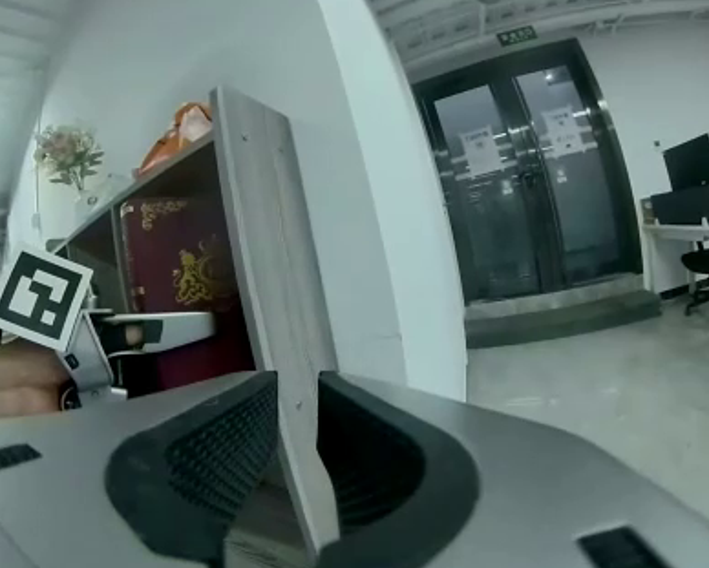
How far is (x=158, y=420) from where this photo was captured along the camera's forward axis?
63 mm

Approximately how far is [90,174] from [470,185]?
300.5 cm

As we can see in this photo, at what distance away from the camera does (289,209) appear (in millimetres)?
291

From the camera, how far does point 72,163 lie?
410 millimetres

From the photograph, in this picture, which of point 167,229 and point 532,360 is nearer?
point 167,229

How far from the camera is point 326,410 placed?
0.106 metres

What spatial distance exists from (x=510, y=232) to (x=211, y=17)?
2.957 metres

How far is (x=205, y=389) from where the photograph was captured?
0.290ft

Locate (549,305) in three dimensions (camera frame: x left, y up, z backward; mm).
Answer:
(-1939, -268, -2591)

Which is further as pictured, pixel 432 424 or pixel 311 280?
pixel 311 280

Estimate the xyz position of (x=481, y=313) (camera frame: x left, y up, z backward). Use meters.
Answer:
(-1.293, -0.317, -2.807)

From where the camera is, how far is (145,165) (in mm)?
283

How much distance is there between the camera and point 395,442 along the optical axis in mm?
74

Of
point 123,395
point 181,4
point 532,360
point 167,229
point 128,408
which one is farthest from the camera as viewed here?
point 532,360

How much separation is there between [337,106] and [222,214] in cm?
19.1

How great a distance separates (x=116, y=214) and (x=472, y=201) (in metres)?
2.972

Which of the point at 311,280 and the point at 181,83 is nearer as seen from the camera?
the point at 311,280

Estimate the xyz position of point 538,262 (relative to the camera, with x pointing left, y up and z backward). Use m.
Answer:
(-1.844, 0.164, -2.608)

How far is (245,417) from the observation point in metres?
0.090

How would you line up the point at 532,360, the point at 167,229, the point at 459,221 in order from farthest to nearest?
the point at 459,221 → the point at 532,360 → the point at 167,229

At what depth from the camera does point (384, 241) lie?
0.310 m

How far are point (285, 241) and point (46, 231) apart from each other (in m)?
1.700

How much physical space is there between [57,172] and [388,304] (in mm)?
810
